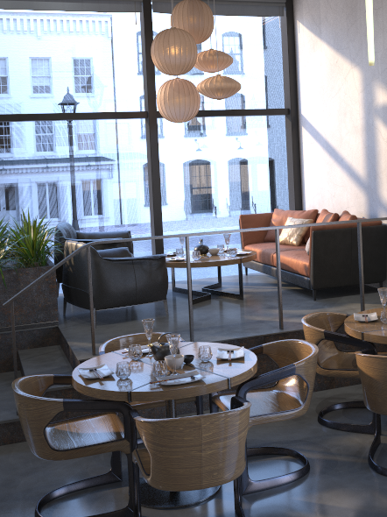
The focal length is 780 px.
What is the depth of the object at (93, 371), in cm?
447.4
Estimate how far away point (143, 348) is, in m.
4.981
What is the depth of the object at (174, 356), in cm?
441.2
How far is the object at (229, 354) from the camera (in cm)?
475.9
